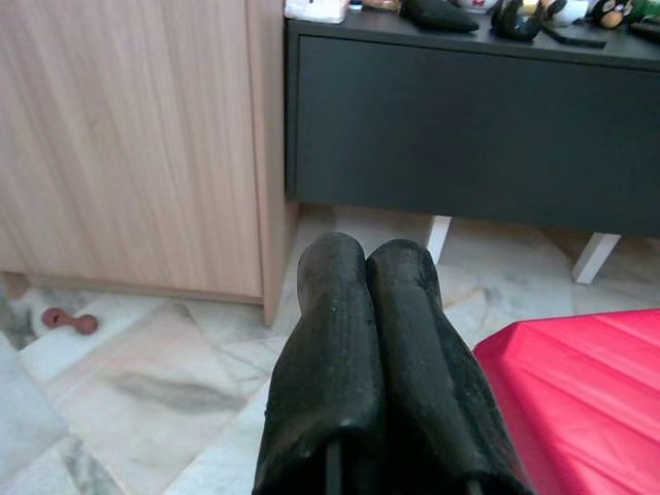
### Checking: how far is the point at (151, 252) from my camera right now? Answer in meters. Reply in plain English.
Depth: 0.766 metres.

### Checking: how far is the point at (18, 27) from my camera right now? Answer in meters. Reply in plain English.
Depth: 0.527 metres.

### Checking: how far is the point at (421, 292) from my camera right now? Answer in meters. Reply in plain English.
Depth: 0.075 metres.

### Checking: how far is the point at (584, 244) from my camera right now? Answer in meters. Reply in plain English.
Depth: 1.192 metres.

